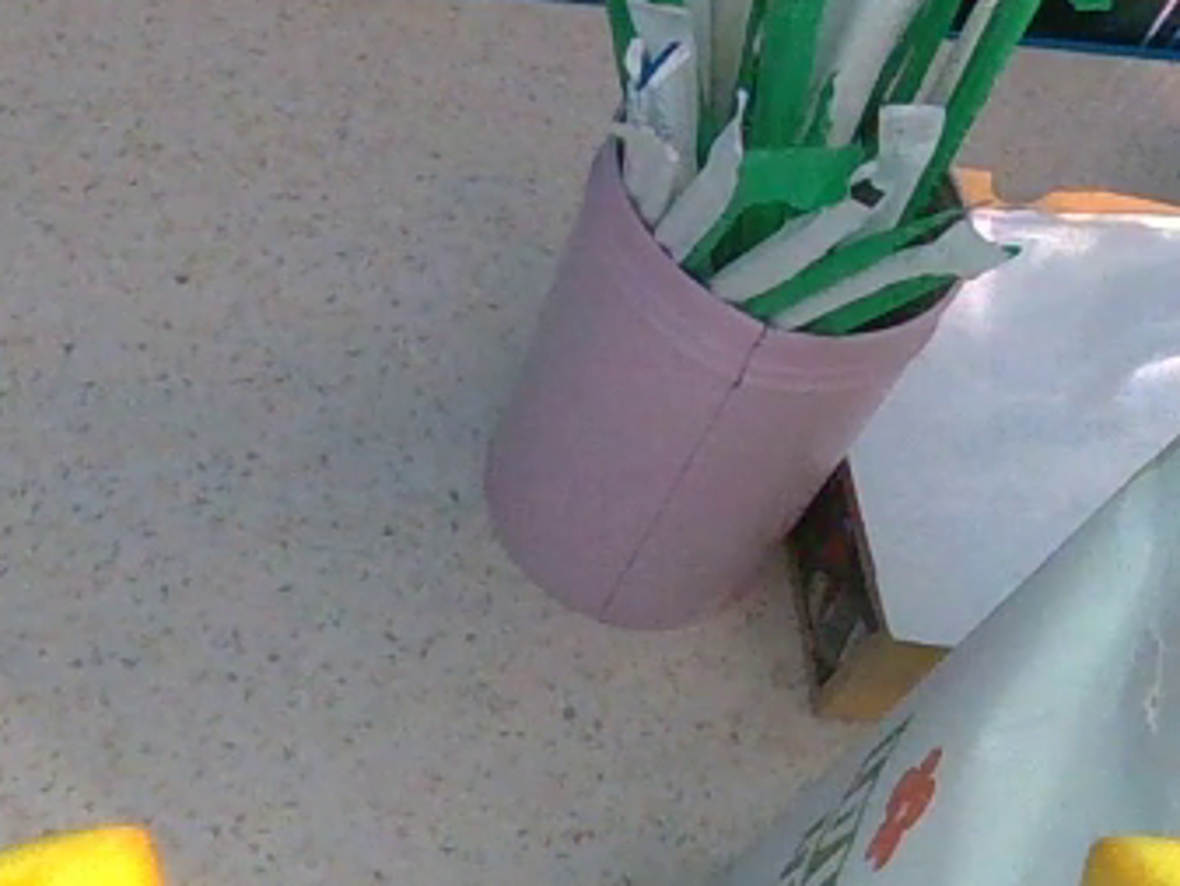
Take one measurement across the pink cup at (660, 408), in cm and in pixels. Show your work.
Actual size ≈ 9.3 cm
Opposite edges: (532, 348), (820, 484)
Apparent size = sqrt((820 - 532)^2 + (484 - 348)^2) = 318 px
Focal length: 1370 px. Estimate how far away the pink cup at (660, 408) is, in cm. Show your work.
Depth = focal length * actual size / apparent size = 1370 * 9.3 / 318 = 40.1 cm
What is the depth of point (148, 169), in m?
0.510
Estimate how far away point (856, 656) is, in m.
0.424
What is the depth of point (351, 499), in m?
0.451
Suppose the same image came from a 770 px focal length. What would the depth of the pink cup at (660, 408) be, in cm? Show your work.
Depth = focal length * actual size / apparent size = 770 * 9.3 / 318 = 22.5 cm
